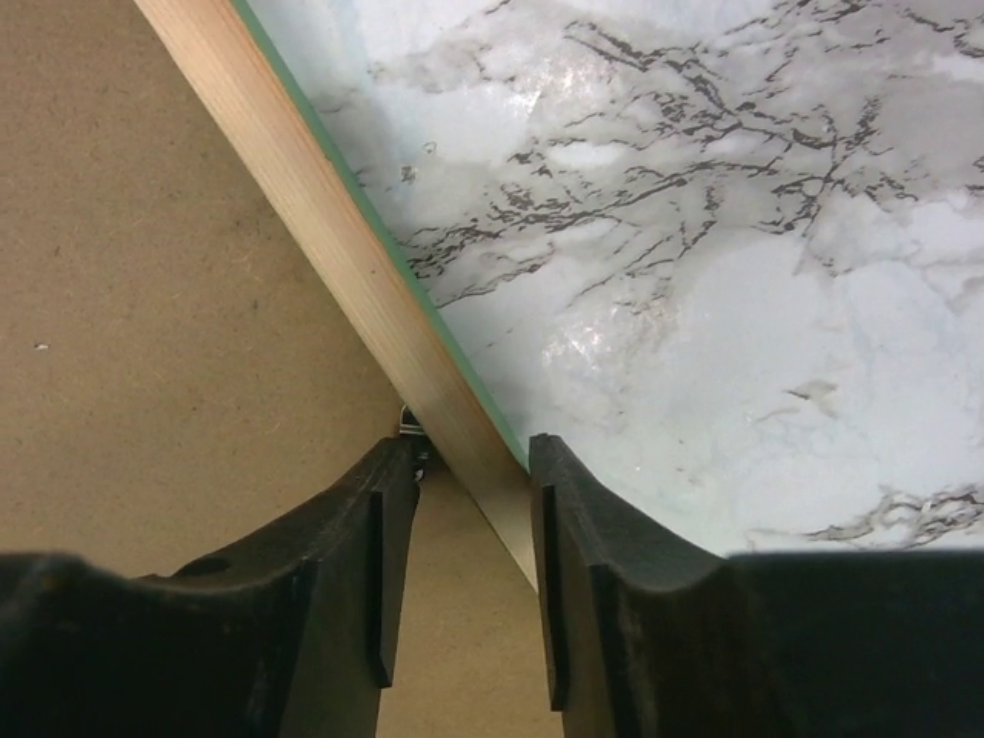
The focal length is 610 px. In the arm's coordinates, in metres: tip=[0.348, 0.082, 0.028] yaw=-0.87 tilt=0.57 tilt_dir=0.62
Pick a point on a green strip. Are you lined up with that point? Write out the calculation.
Green strip: pixel (302, 103)
Going straight down, the gripper lands at: (471, 452)
Error right in the image ≈ -0.034 m
Error up in the image ≈ 0.079 m
Image right, in the arm's axes = (cos(yaw), sin(yaw)) = (cos(-0.87), sin(-0.87)) = (0.645, -0.764)
Image up, in the arm's axes = (-sin(yaw), cos(yaw)) = (0.764, 0.645)
Move = error right · image right + error up · image up = -0.034 · (0.645, -0.764) + 0.079 · (0.764, 0.645) = (0.038, 0.077) m
New position = tip + move = (0.348, 0.082) + (0.038, 0.077) = (0.386, 0.159) m
Distance to move = √(0.038² + 0.077²) = 0.086 m
Lined up (within 0.02 m)? 0.086 ≥ 0.02, so no
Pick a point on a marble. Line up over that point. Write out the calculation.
Marble: pixel (688, 223)
Going straight down, the gripper lands at: (471, 452)
Error right in the image ≈ 0.056 m
Error up in the image ≈ 0.054 m
Image right, in the arm's axes = (cos(yaw), sin(yaw)) = (cos(-0.87), sin(-0.87)) = (0.645, -0.764)
Image up, in the arm's axes = (-sin(yaw), cos(yaw)) = (0.764, 0.645)
Move = error right · image right + error up · image up = 0.056 · (0.645, -0.764) + 0.054 · (0.764, 0.645) = (0.077, -0.008) m
New position = tip + move = (0.348, 0.082) + (0.077, -0.008) = (0.425, 0.074) m
Distance to move = √(0.077² + (-0.008)²) = 0.077 m
Lined up to begin with (within 0.02 m)? 0.077 ≥ 0.02, so no
